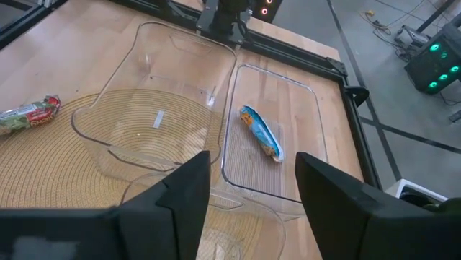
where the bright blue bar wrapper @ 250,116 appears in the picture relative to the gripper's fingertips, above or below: above
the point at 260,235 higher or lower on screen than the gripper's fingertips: lower
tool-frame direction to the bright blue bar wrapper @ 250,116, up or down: down
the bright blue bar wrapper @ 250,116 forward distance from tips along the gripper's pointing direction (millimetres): 326
